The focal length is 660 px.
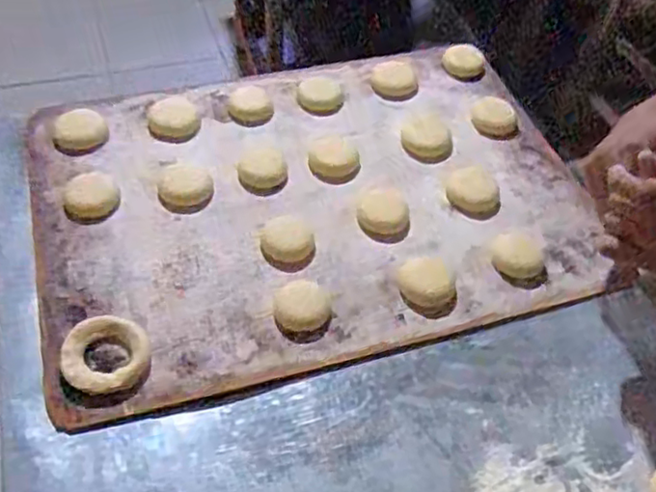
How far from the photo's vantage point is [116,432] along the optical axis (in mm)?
550

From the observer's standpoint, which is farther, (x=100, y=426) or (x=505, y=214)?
(x=505, y=214)

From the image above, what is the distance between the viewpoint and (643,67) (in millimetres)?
1134

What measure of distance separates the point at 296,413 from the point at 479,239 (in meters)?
0.276

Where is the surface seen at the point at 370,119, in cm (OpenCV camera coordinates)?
(5.2, -15.5, 80.2)

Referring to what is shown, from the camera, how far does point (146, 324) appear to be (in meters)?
0.610

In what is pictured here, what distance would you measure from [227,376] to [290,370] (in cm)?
5.8

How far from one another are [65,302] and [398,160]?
0.387m

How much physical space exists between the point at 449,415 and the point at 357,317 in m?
0.123

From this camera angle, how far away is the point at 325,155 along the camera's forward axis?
2.519 ft

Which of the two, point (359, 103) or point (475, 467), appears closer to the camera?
point (475, 467)

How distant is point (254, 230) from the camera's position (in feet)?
2.229

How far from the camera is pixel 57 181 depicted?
73.1 cm

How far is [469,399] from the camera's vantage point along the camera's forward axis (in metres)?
0.597

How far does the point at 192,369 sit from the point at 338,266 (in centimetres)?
17.5

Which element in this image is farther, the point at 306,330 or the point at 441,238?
the point at 441,238

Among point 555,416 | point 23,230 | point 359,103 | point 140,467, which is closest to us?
point 140,467

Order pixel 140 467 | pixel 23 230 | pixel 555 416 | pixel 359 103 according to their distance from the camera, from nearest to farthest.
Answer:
pixel 140 467 < pixel 555 416 < pixel 23 230 < pixel 359 103

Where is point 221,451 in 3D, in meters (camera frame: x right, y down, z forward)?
(-0.089, 0.172, 0.550)

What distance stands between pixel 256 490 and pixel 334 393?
10.8cm

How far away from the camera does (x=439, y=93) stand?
853mm

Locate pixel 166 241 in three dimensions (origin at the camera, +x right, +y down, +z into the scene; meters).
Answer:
(-0.165, -0.004, 0.669)

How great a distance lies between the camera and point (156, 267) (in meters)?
0.651
